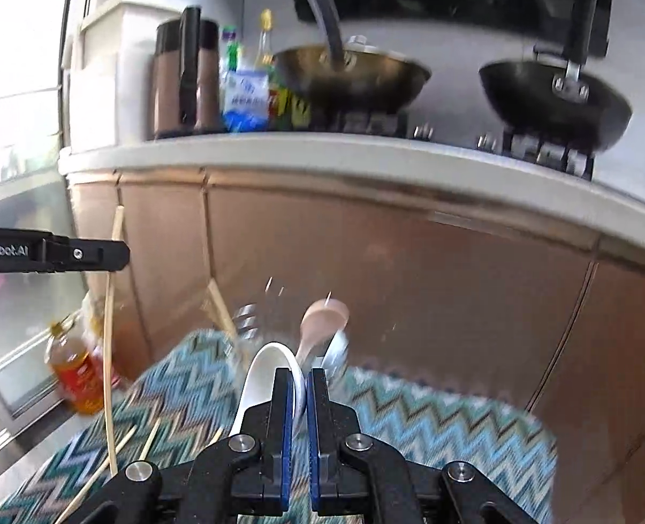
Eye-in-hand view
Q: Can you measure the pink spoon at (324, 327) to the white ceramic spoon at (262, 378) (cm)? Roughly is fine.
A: I get 22 cm.
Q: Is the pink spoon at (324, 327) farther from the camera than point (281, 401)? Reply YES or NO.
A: YES
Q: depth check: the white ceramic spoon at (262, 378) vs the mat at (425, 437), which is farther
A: The mat lies farther out.
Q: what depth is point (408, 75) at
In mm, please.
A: That's 534 mm.
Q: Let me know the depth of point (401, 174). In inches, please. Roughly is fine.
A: Somewhere near 15 in.
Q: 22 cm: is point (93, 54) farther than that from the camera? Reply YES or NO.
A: YES
